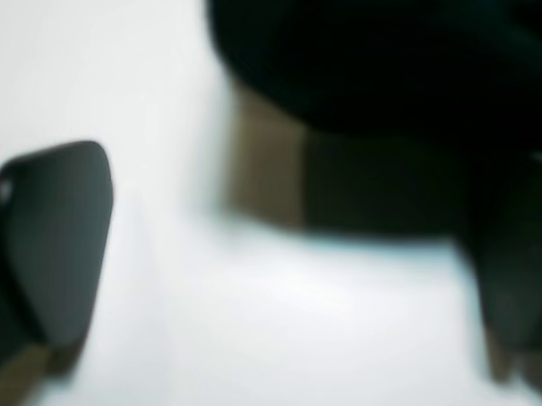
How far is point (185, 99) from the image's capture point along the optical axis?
12.3 centimetres

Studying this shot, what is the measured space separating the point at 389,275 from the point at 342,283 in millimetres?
10

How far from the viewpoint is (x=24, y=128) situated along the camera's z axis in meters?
0.122

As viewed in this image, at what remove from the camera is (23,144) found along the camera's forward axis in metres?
0.120

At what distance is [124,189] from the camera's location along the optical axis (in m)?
0.114

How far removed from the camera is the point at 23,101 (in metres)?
0.125

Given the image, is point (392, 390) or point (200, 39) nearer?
point (392, 390)

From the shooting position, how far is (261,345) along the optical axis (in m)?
0.097

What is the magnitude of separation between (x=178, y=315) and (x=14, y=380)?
34mm

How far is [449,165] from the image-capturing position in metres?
0.111

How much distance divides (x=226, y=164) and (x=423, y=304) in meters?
0.053

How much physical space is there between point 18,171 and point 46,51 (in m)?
0.075

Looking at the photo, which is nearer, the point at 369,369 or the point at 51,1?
the point at 369,369

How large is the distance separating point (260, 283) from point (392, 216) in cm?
3.3

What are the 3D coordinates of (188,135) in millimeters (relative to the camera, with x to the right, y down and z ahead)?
(-19, -16, 119)

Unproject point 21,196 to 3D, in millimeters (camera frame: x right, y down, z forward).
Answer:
(-34, -1, 70)

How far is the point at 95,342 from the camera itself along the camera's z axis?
3.96 inches

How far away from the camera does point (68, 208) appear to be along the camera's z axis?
0.082m

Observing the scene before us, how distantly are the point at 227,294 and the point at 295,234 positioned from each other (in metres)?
0.019

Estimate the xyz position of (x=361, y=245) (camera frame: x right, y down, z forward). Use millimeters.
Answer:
(20, 9, 105)

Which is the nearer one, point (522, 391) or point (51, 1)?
point (522, 391)
